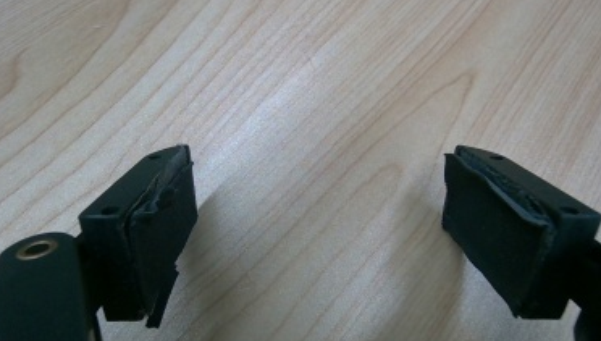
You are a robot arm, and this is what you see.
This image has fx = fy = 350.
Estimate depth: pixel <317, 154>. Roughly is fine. 112 mm
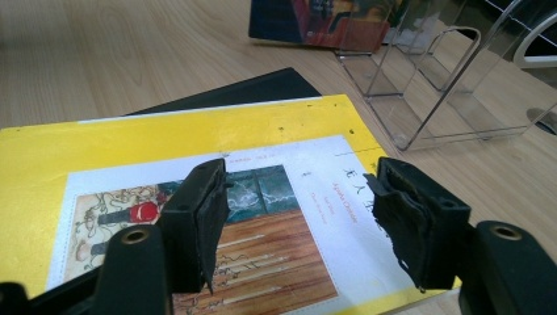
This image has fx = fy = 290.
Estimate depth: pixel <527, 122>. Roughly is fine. 319 mm
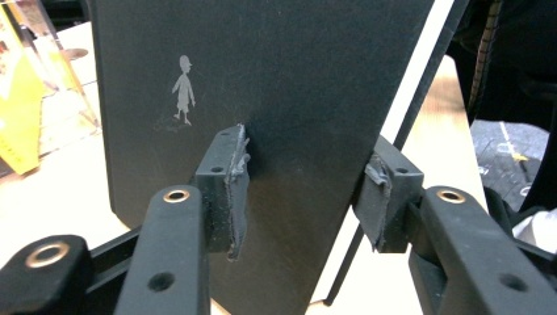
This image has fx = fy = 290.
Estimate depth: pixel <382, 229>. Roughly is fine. 81 mm
